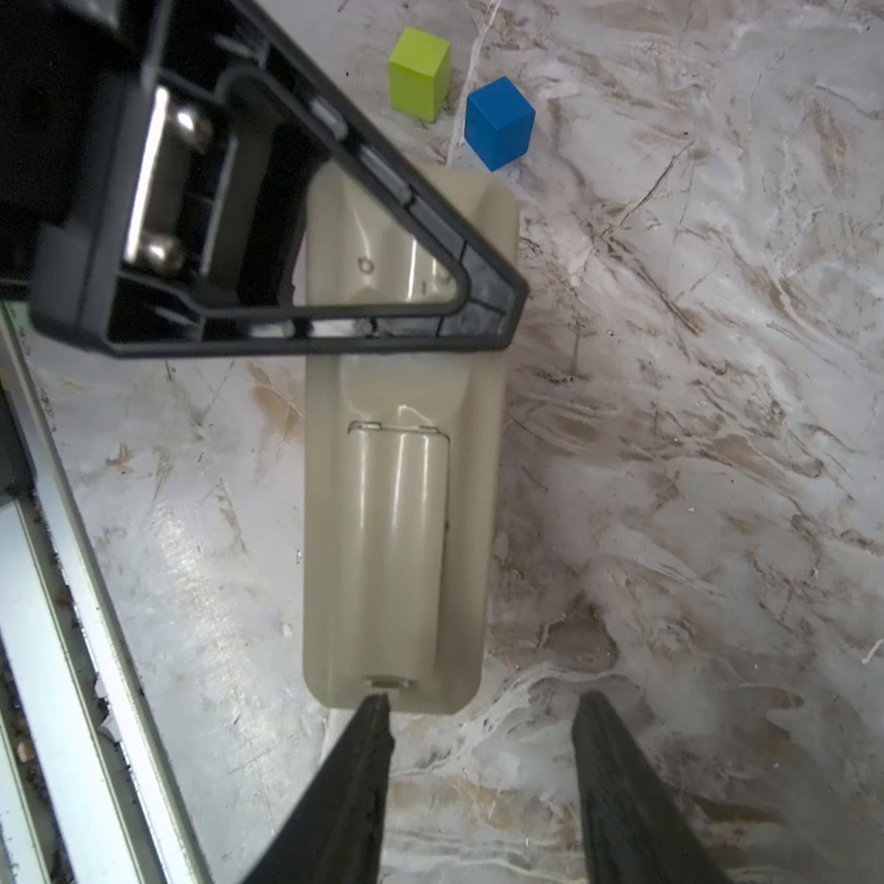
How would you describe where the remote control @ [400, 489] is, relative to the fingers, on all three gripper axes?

Left by 1.8 cm; up by 2.4 cm; forward by 3.7 cm

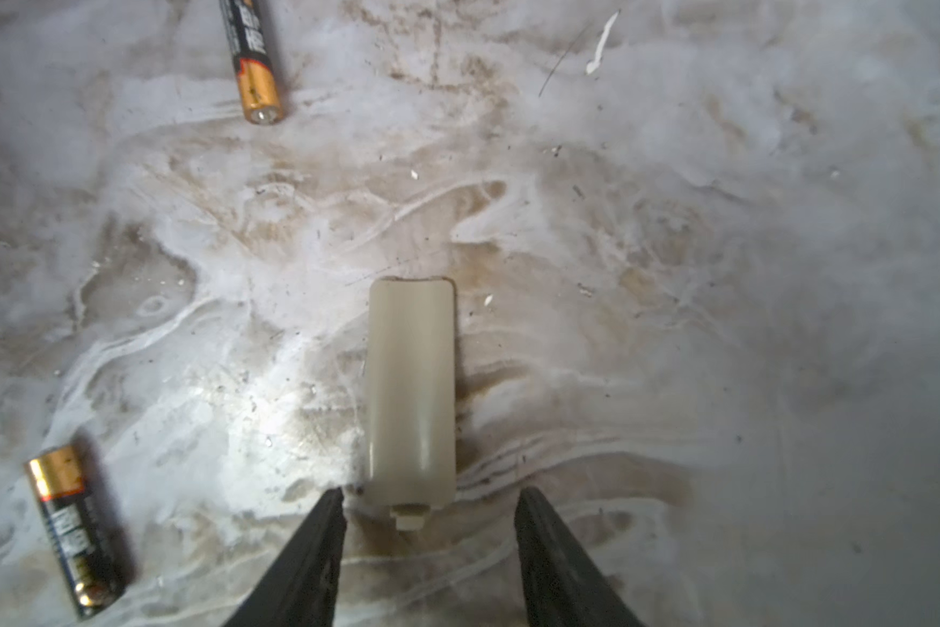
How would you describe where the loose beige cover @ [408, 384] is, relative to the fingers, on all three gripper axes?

Left by 0.5 cm; up by 2.1 cm; forward by 2.1 cm

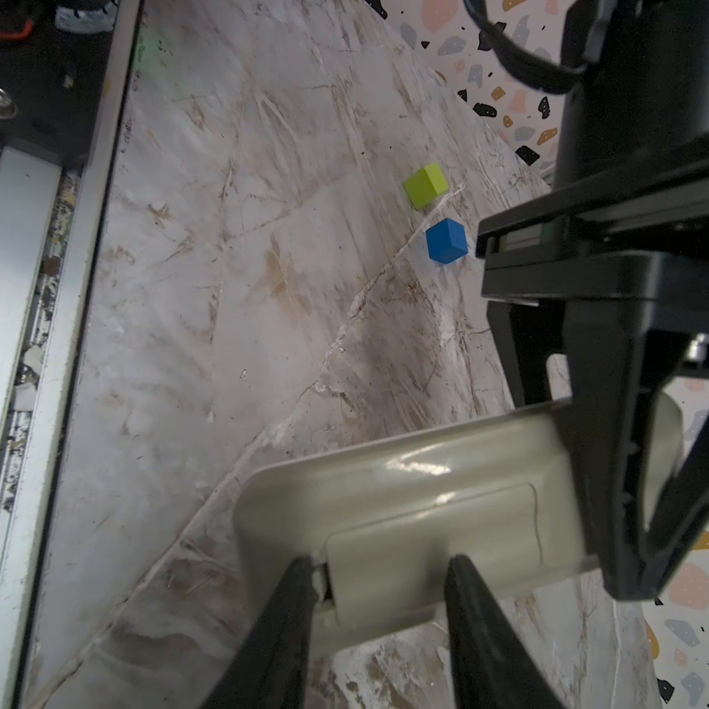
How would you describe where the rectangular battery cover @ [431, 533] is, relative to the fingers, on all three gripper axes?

Right by 1.3 cm; up by 0.5 cm; forward by 0.7 cm

